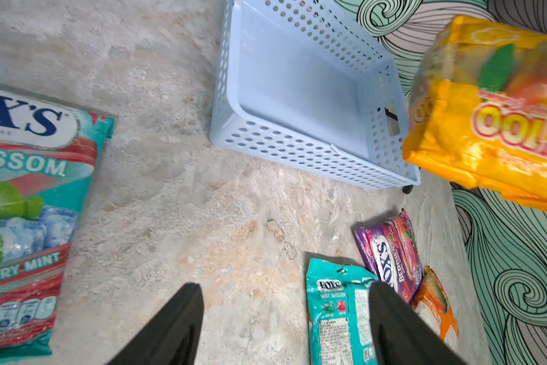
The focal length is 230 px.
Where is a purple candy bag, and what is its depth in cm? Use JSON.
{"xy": [386, 242], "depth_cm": 37.2}
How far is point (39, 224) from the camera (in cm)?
14.6
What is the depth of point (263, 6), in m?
0.357
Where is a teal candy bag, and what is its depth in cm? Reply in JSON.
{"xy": [338, 285], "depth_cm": 30.3}
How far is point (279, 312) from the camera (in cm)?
25.5
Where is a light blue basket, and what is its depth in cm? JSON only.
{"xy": [308, 99], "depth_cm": 38.7}
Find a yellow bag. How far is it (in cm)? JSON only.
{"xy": [492, 136], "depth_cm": 18.6}
